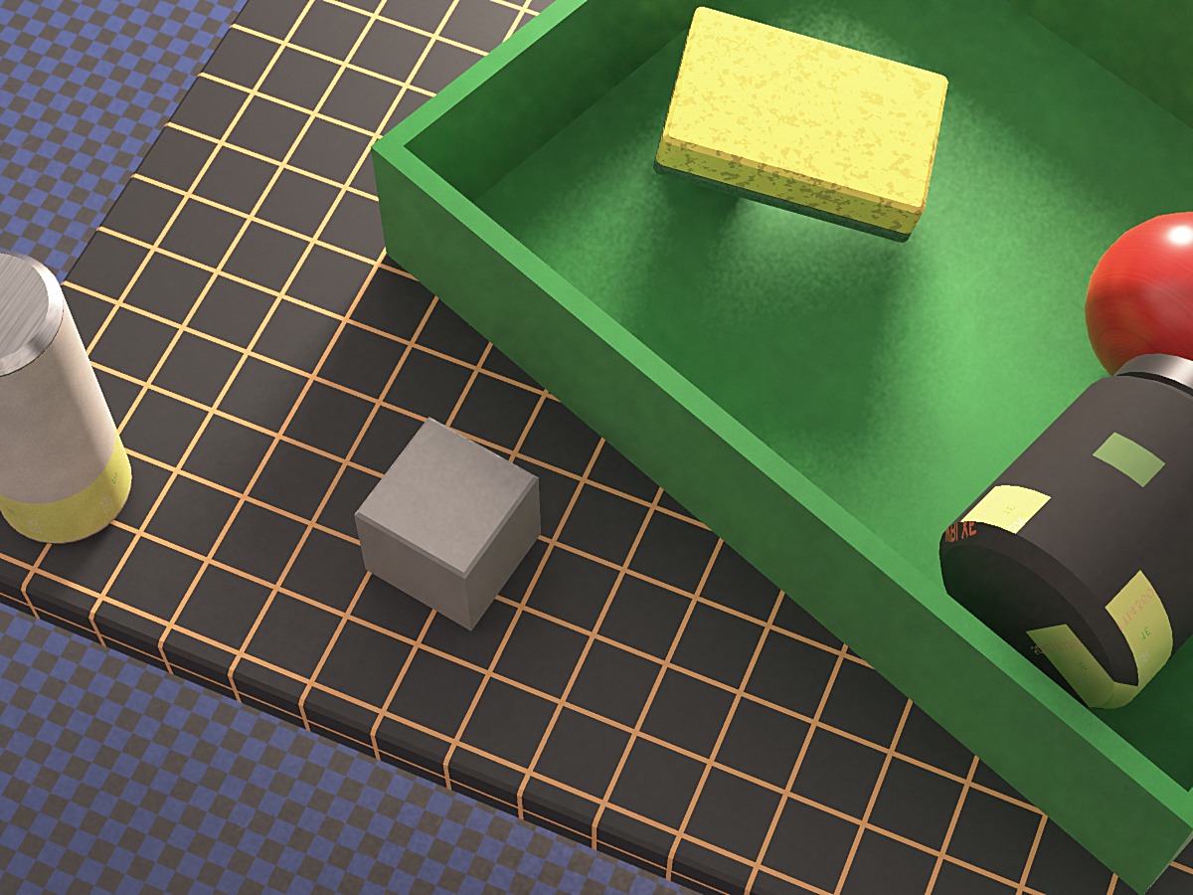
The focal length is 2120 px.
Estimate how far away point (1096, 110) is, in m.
0.935
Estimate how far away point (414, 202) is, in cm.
84.0
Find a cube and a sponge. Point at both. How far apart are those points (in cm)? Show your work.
Cube: at (449, 523), depth ≈ 78.4 cm
Sponge: at (802, 125), depth ≈ 85.7 cm
Offset across the image ≈ 20.9 cm
Depth offset = 85.7 − 78.4 = 7.3 cm
Total distance = √(offset across the image² + depth offset²) = √(20.9² + 7.3²) = 22.1 cm
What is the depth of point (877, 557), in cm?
74.9
